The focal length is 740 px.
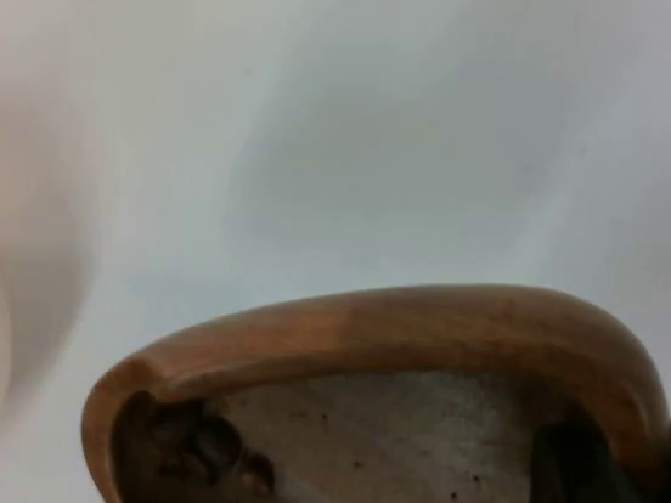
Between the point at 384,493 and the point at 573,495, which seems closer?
the point at 573,495

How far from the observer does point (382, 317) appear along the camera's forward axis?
11.2 cm

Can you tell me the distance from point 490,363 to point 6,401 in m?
0.219

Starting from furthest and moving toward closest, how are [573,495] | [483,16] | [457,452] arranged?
[483,16] → [457,452] → [573,495]

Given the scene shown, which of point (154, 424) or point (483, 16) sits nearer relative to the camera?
point (154, 424)

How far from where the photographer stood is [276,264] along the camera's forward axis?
0.262m

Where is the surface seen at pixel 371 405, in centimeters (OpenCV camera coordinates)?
(0.6, 2.7, 12.9)

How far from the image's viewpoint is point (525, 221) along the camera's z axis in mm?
256

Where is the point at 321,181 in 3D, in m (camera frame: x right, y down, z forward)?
(-0.005, -0.025, 0.260)

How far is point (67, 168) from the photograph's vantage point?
0.266m

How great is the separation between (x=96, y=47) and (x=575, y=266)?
0.600ft

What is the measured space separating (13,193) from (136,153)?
4.7cm

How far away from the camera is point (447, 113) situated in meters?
0.257

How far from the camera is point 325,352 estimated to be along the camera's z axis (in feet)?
0.367

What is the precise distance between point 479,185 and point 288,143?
2.67 inches

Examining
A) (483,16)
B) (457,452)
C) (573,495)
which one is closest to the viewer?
(573,495)

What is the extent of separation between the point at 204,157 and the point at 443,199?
0.085 metres

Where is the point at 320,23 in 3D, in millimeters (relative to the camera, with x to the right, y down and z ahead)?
(-5, -78, 259)

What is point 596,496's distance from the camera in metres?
0.092

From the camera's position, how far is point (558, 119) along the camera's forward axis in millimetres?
254

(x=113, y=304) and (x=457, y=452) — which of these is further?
(x=113, y=304)

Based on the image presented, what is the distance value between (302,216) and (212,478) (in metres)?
0.137

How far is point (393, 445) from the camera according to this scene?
0.132m
